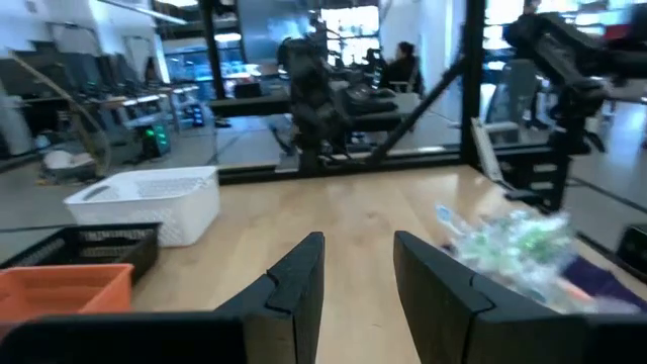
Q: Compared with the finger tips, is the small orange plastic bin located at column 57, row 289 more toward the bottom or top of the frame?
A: The small orange plastic bin located at column 57, row 289 is closer to the bottom edge than the finger tips.
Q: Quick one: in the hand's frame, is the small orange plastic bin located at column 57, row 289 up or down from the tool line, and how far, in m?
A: In the end effector's frame, the vertical correction needed to align with the small orange plastic bin located at column 57, row 289 is 0.180 m down.
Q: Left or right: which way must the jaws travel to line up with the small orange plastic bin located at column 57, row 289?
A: Left for the small orange plastic bin located at column 57, row 289.
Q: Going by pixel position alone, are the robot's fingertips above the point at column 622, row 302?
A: Yes.
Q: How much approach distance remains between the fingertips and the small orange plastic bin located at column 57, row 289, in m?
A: Close to 0.205 m.
